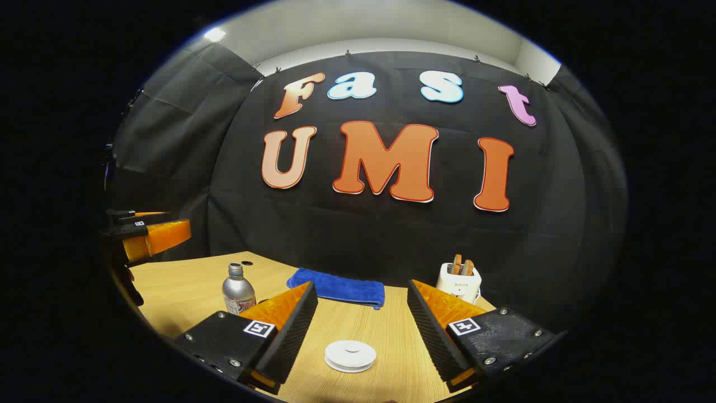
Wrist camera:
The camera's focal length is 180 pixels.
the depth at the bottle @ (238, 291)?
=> 206 millimetres.
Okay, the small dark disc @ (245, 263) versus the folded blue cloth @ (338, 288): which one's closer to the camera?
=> Going with the folded blue cloth.
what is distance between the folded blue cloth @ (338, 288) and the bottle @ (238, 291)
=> roughly 397 millimetres
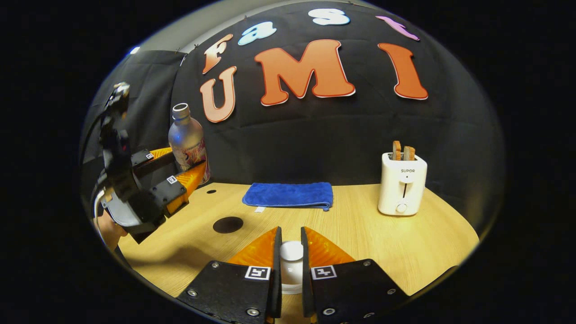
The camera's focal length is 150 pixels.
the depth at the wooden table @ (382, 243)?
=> 204 millimetres.
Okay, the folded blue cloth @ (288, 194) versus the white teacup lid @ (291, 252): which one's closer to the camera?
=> Going with the white teacup lid.
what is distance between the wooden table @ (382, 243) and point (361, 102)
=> roughly 474 millimetres
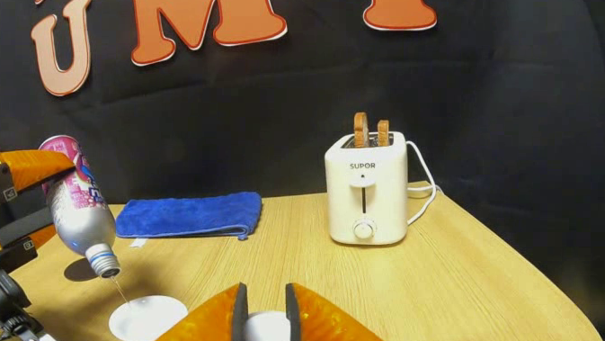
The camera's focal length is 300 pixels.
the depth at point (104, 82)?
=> 555 millimetres.
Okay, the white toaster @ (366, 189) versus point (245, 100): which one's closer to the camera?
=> Going with the white toaster @ (366, 189).
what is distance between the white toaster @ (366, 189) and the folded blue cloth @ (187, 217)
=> roughly 374 millimetres
